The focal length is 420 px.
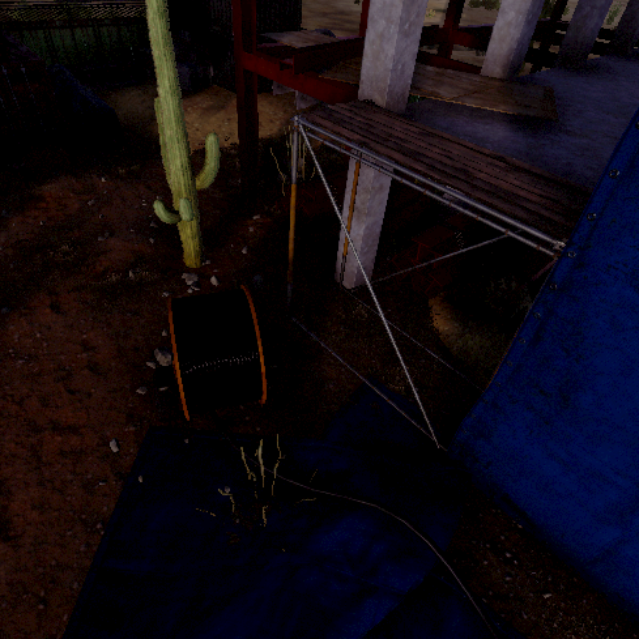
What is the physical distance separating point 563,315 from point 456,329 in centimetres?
442

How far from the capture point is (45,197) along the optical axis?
1111cm

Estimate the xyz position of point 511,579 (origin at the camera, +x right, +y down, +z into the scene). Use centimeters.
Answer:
(248, 335, 557)

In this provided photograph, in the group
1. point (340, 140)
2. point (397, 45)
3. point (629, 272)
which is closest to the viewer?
point (629, 272)

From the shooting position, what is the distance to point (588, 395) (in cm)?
437

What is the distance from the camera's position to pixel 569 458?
4.91 meters

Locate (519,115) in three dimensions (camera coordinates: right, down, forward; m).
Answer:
(3.67, -3.75, 7.48)

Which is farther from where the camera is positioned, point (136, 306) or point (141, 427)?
point (136, 306)

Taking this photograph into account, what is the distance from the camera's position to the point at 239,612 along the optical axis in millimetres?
5037

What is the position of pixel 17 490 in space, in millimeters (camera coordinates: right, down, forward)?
(-4135, 2328, 5870)

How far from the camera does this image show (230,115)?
15.6 metres

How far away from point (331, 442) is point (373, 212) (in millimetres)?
4405

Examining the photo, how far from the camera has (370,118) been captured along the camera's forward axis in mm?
5995

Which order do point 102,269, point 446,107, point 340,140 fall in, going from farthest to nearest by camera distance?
point 102,269, point 446,107, point 340,140

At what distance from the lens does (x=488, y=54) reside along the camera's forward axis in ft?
28.7

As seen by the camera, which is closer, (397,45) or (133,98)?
(397,45)

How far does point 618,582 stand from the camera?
17.0ft

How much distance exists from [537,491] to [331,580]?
2.85 meters

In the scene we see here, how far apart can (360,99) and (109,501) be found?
7244mm

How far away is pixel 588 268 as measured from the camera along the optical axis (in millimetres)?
3796

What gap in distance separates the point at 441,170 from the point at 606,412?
314 cm

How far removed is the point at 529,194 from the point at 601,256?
1.23m

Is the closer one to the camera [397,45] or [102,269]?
[397,45]
